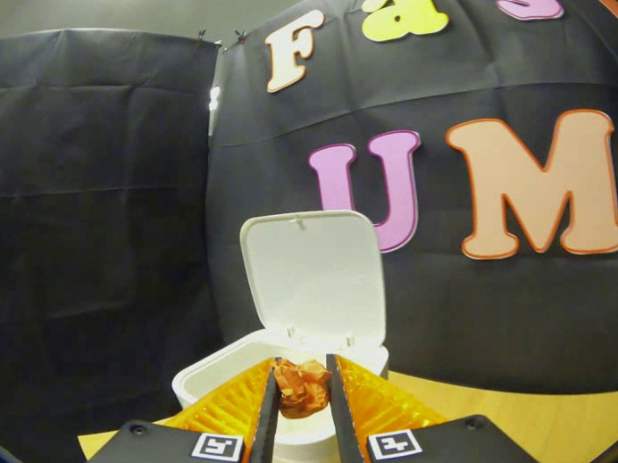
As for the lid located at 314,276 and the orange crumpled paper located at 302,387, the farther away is the lid.
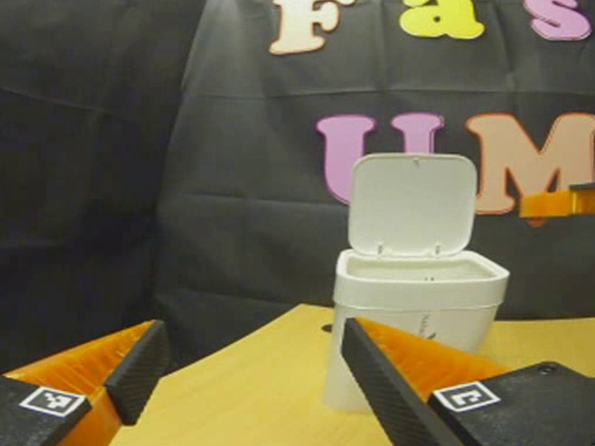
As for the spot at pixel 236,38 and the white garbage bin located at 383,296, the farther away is the spot at pixel 236,38.
